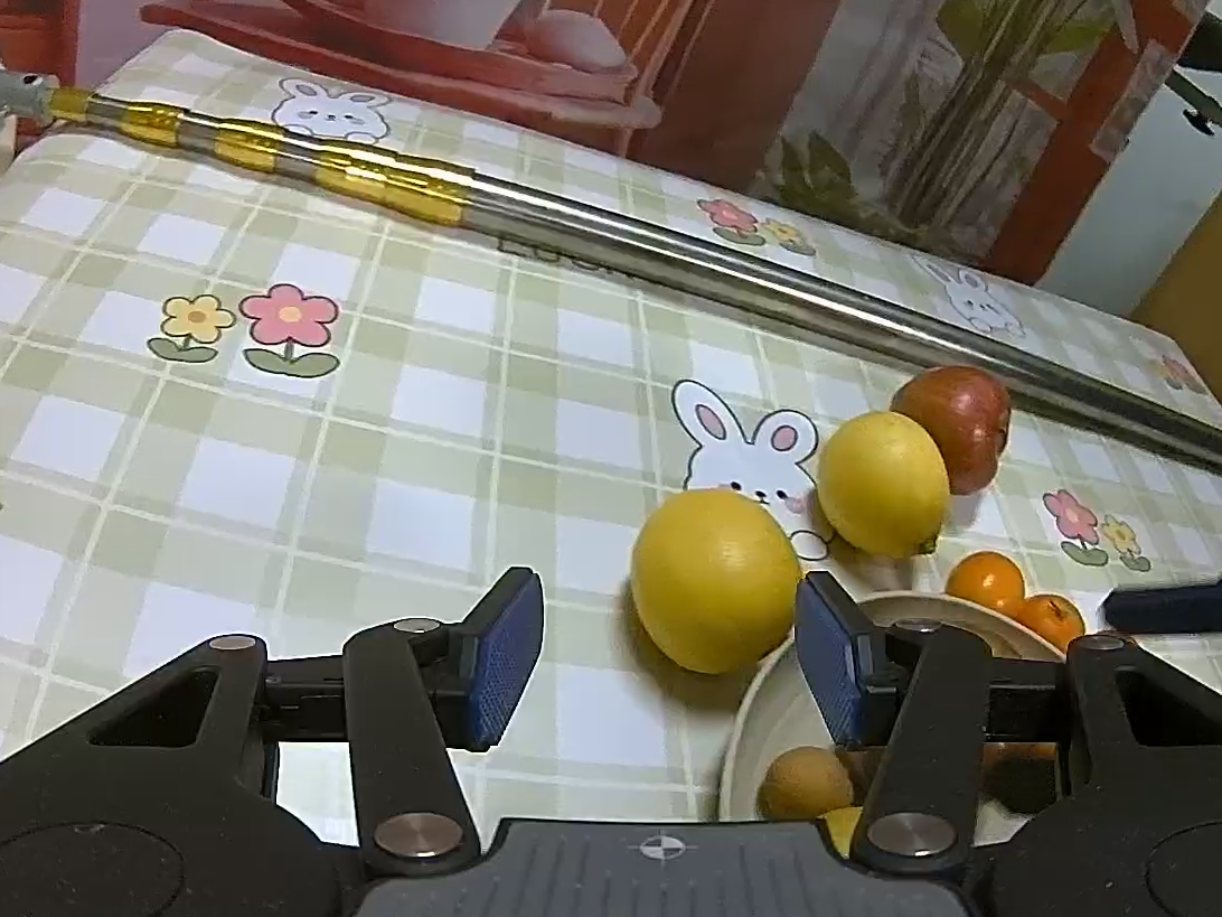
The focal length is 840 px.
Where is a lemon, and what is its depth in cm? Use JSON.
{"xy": [713, 571], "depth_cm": 24.0}
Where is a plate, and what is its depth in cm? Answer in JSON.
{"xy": [776, 718], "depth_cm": 24.8}
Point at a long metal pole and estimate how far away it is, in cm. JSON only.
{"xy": [440, 192], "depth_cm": 38.5}
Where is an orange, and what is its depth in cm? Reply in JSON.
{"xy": [987, 576], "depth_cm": 31.8}
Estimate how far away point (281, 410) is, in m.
0.28
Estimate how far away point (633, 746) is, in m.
0.24
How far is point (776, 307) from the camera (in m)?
0.44
